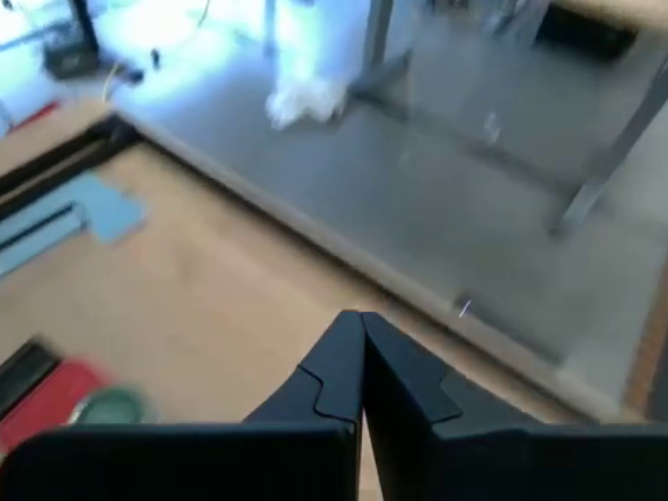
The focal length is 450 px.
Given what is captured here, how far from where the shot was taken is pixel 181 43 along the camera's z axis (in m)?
2.519

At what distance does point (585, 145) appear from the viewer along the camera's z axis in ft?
7.071

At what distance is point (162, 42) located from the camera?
8.242 feet

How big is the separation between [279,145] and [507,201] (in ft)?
3.303

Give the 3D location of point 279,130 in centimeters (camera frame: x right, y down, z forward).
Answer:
(-25.7, -55.9, 209.4)

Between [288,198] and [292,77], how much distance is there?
905 mm

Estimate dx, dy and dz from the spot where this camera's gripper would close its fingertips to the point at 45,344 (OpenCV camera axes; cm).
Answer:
(-20.8, 4.6, 19.6)

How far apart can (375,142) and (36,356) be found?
1904mm

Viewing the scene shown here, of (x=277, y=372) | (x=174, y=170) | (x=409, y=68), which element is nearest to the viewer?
(x=277, y=372)

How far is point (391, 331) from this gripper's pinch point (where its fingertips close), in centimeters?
1.7

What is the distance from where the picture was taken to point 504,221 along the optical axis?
1.811 m

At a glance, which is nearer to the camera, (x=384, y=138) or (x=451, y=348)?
(x=451, y=348)

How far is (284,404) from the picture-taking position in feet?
0.207

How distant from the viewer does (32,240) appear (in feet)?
1.483

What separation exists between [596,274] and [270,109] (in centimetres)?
157.1

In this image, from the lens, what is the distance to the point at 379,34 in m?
2.201

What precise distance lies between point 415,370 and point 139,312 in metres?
0.395

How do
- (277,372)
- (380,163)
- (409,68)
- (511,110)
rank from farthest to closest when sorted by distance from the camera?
(409,68) → (511,110) → (380,163) → (277,372)

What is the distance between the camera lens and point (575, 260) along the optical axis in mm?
1697

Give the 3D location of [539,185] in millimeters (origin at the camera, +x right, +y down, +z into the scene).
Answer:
(875, -276, 1954)

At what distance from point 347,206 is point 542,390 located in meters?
1.321

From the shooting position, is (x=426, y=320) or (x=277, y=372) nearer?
(x=277, y=372)

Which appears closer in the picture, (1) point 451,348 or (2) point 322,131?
(1) point 451,348

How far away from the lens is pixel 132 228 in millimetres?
656

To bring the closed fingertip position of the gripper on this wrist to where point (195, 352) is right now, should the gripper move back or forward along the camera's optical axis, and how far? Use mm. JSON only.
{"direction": "forward", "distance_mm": 286}

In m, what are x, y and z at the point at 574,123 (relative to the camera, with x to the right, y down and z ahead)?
(1.186, -0.631, 2.265)

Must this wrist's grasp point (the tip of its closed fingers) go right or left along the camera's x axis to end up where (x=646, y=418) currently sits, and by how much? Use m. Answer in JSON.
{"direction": "right", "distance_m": 0.901}
